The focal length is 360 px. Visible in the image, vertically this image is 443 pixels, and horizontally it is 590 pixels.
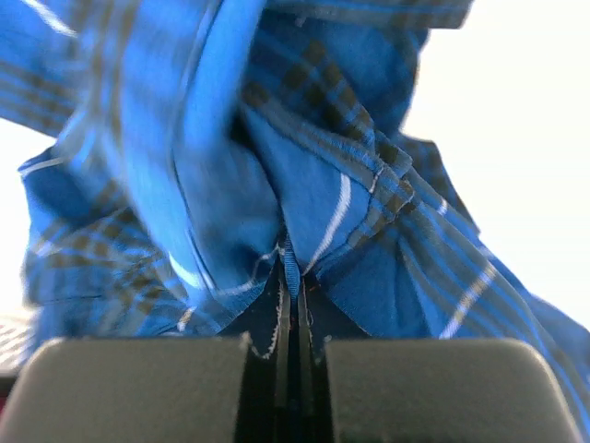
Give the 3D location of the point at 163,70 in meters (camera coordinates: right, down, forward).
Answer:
(-0.046, -0.052, 0.122)

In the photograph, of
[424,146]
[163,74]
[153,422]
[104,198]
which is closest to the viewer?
[153,422]

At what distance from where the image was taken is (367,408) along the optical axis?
0.03 m

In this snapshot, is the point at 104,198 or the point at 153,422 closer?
the point at 153,422

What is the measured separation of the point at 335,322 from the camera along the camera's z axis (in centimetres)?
8.6

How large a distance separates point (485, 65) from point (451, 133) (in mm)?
33

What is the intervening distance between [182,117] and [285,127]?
0.04 m

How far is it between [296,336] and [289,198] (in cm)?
5.0

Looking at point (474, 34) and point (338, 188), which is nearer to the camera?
point (338, 188)

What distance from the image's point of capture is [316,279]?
12.2 centimetres

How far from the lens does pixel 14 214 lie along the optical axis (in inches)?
10.16

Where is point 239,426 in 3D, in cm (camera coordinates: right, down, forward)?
(-0.6, 2.0, 3.6)

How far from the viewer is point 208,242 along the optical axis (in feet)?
0.44

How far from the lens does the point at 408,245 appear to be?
5.78 inches

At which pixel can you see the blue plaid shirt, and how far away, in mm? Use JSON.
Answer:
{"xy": [313, 185], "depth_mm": 130}

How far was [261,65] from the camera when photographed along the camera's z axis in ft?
0.46

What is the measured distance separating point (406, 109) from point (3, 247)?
30.5 cm

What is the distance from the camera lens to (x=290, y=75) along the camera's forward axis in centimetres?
14.3
